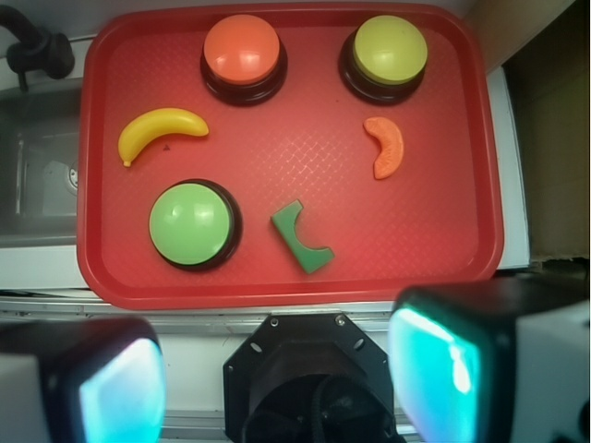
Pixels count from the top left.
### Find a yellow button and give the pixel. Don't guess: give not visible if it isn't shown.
(389, 52)

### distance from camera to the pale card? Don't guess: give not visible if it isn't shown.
not visible

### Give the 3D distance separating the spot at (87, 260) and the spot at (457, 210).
around 0.359 m

